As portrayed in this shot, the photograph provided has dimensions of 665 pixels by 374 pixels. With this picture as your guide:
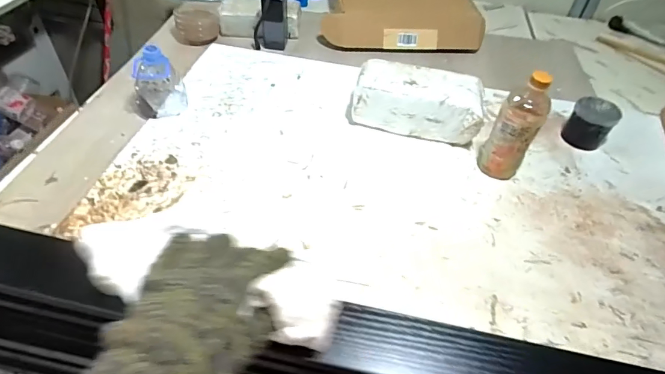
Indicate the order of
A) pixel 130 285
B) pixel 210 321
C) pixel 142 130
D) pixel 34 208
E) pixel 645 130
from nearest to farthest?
pixel 210 321, pixel 130 285, pixel 34 208, pixel 142 130, pixel 645 130

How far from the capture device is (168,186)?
2.245 feet

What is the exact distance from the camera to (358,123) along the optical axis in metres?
0.845

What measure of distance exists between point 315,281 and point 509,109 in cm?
42.6

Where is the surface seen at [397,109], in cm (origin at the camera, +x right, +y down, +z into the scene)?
(12.5, -14.9, 78.3)

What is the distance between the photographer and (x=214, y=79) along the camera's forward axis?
36.10 inches

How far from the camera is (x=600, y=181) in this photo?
2.510 feet

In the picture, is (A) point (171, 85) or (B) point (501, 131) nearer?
(B) point (501, 131)

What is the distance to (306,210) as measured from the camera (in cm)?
66.9

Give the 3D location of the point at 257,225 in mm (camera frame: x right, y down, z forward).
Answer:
(-118, 60, 640)

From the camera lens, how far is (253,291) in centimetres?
29.3

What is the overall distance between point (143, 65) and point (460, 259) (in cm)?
66.1

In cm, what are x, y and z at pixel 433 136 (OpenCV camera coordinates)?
(20.1, -9.9, 80.8)

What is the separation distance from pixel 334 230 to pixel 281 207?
98 millimetres

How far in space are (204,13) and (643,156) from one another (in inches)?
41.81

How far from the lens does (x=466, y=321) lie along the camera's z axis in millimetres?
555

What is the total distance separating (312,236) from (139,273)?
32.8 cm

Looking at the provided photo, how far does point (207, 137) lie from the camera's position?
781 millimetres

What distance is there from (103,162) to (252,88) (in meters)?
0.342

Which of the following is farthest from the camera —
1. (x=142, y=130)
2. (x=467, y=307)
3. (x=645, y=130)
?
(x=645, y=130)

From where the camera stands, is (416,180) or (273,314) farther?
(416,180)

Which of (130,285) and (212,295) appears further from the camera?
(130,285)

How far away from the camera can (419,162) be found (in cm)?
76.9
